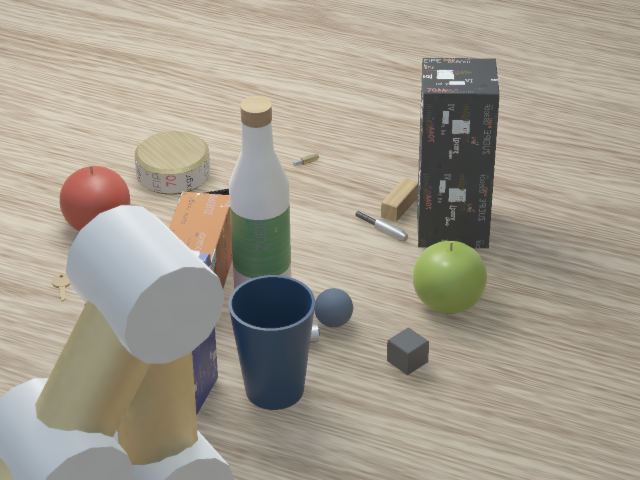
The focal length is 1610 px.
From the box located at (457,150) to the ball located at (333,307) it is 0.2 meters.
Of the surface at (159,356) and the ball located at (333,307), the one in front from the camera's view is the surface at (159,356).
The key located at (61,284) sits 1.7 meters from the camera.
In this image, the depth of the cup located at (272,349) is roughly 1.5 meters.
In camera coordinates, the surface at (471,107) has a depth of 1.6 meters.
